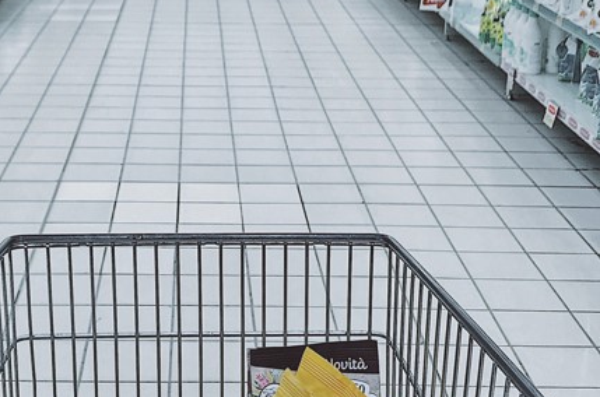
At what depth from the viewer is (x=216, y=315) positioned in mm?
3548

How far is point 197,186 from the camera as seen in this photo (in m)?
4.76

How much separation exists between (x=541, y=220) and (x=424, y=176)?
0.68m

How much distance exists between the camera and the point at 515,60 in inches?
237

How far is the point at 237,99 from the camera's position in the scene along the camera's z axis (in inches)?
243

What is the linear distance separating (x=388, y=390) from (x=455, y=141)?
143 inches

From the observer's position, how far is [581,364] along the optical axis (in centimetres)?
335

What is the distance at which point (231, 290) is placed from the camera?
375 cm

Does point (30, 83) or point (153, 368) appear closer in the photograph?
point (153, 368)

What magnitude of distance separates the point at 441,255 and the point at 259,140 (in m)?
1.65

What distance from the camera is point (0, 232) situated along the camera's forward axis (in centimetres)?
413

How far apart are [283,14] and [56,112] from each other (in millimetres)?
3312

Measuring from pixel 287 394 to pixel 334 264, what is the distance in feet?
8.04

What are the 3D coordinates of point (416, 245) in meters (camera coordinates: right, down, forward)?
(0.47, 0.19, 4.20)

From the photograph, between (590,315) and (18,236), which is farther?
(590,315)

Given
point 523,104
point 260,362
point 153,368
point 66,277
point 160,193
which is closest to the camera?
point 260,362

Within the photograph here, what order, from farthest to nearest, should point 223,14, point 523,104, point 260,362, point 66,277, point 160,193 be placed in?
point 223,14 > point 523,104 > point 160,193 > point 66,277 > point 260,362

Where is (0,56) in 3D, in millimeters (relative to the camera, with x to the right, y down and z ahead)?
(-2136, -1013, 7029)

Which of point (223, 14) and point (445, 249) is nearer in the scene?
point (445, 249)

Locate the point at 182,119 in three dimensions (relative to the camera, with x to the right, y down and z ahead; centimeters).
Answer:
(-68, -45, 577)

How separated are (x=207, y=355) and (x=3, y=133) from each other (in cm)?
267

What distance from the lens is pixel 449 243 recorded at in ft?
13.9

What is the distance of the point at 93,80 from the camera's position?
6.50m
